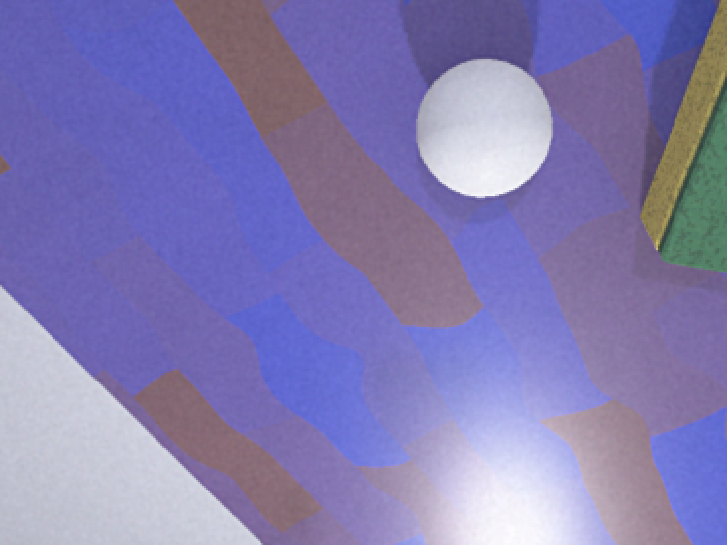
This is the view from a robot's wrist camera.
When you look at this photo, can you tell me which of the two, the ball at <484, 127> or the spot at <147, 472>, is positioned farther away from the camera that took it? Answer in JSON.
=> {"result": "spot at <147, 472>"}
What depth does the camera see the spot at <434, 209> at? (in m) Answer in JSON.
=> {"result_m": 0.280}
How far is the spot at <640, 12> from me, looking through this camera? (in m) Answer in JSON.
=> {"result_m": 0.239}
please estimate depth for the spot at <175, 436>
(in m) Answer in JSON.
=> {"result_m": 0.348}
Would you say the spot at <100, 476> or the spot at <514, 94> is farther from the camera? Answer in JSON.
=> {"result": "spot at <100, 476>"}
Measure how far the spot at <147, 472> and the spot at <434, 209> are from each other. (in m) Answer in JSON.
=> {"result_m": 1.220}
